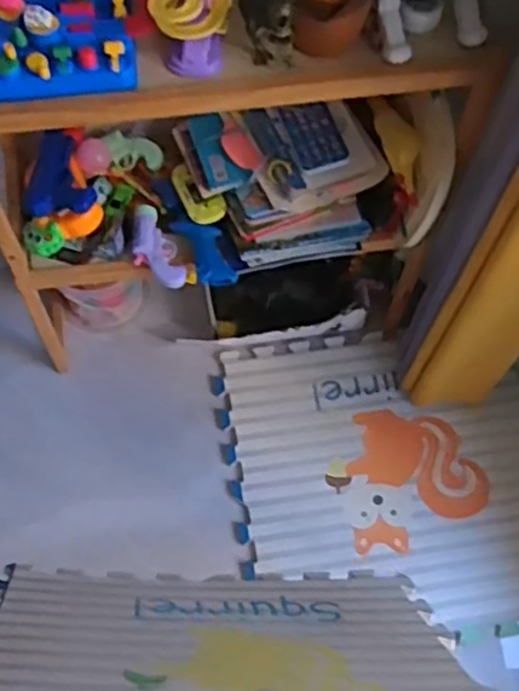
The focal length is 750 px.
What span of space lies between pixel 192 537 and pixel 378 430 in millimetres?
391

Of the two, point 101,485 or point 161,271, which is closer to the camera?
point 161,271

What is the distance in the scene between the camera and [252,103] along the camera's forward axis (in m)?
0.950

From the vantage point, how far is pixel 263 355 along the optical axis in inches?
56.91

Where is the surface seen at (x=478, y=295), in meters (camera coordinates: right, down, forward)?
(0.315, -0.068, 1.093)

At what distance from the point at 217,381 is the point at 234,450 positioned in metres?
0.141

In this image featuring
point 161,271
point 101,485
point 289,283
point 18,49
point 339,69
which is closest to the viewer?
point 18,49

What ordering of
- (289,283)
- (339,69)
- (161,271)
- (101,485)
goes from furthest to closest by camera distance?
(289,283)
(101,485)
(161,271)
(339,69)

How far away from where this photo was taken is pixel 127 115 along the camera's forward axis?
905 mm

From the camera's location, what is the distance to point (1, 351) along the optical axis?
4.601ft

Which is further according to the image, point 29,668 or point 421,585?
point 421,585

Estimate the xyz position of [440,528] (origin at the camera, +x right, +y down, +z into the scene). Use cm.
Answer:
(32.4, 32.8, 131.3)

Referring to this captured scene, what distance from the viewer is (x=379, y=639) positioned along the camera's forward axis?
91.4 centimetres

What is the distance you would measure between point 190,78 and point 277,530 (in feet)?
2.478

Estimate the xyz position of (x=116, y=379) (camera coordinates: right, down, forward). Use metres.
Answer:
(-0.272, 0.068, 1.416)

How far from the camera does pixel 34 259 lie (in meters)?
1.160

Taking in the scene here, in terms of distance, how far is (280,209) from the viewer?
1.123 metres

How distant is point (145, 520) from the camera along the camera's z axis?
127.9cm

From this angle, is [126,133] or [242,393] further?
[242,393]

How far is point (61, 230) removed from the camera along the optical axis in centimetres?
111.7

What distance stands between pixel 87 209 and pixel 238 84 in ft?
0.981

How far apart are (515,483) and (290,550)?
16.98 inches

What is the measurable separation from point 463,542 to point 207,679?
26.61 inches
